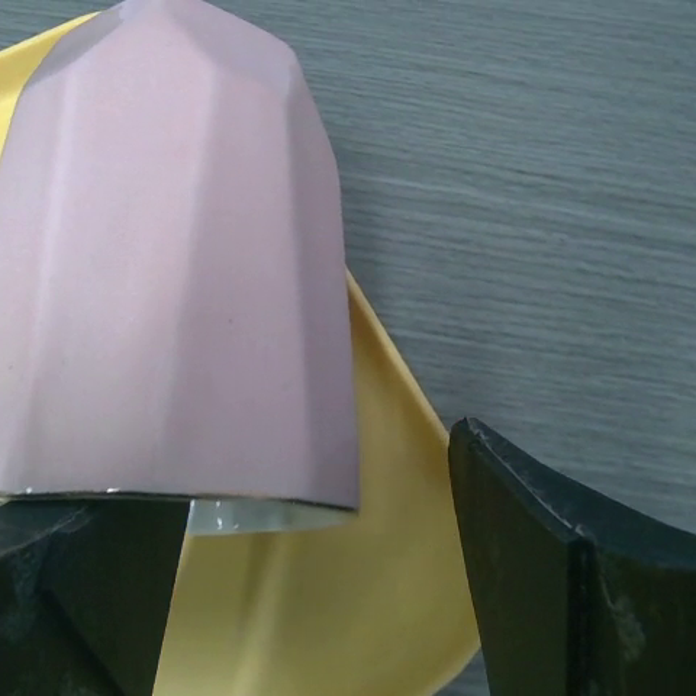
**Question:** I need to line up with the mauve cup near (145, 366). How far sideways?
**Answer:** left 2.7 cm

